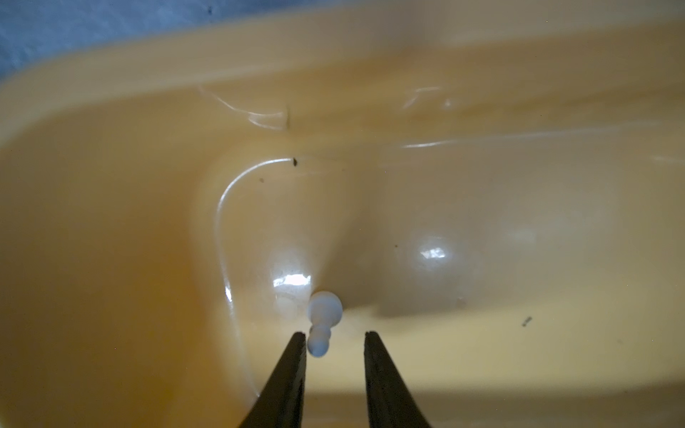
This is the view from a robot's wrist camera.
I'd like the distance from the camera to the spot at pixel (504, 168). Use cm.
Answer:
approx. 8.6cm
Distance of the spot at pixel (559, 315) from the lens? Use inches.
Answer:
approx. 4.0in
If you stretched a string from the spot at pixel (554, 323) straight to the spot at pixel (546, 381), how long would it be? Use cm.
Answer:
approx. 3.1cm
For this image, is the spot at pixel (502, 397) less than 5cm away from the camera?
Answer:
no
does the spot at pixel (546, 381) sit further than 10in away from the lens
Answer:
no
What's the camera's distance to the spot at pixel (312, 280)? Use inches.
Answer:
approx. 4.1in
